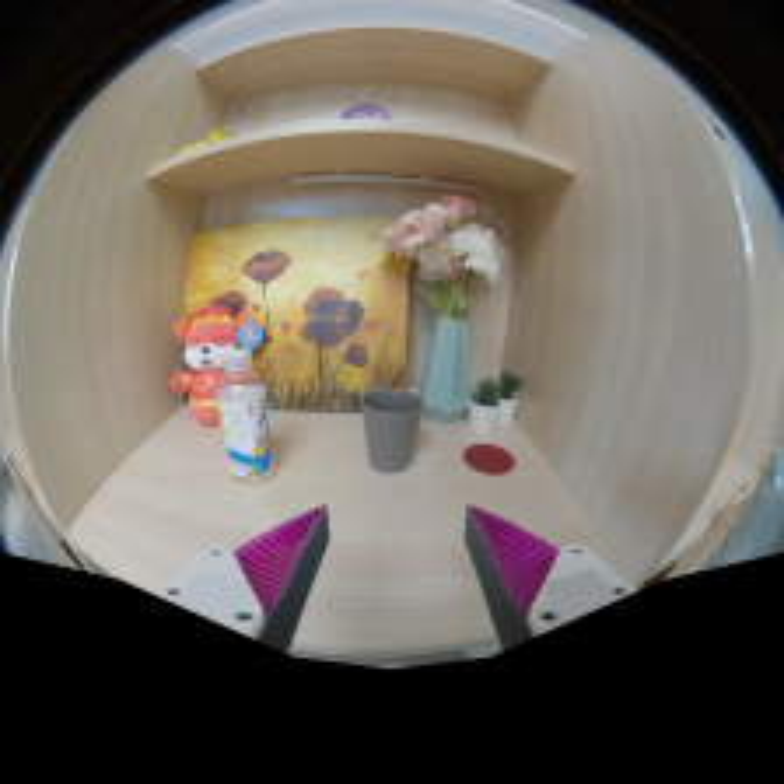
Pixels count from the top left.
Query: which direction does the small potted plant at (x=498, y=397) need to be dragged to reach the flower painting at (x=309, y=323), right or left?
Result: left
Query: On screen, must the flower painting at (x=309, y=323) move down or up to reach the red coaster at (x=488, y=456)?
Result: down
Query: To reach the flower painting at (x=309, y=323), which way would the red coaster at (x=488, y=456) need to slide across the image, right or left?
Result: left
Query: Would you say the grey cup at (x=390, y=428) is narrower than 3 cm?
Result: no
